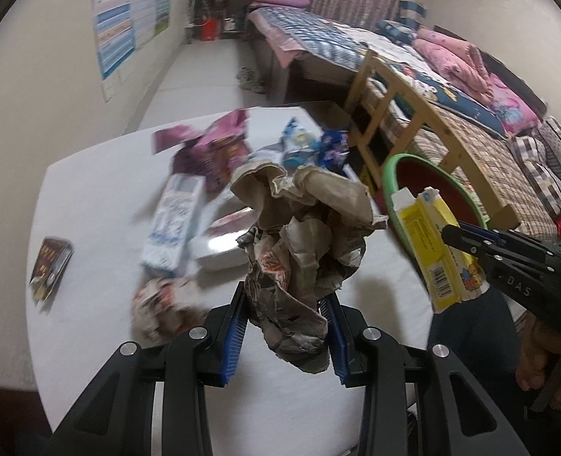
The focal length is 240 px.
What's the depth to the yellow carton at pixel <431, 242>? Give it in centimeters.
19.7 centimeters
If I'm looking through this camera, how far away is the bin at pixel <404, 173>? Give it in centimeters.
40.9 centimeters
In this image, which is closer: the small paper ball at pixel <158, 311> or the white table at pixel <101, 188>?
The small paper ball
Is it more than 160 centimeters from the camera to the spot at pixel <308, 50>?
No
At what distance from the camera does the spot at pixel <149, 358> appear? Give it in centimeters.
6.5 centimeters
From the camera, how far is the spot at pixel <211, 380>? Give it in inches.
2.4 inches
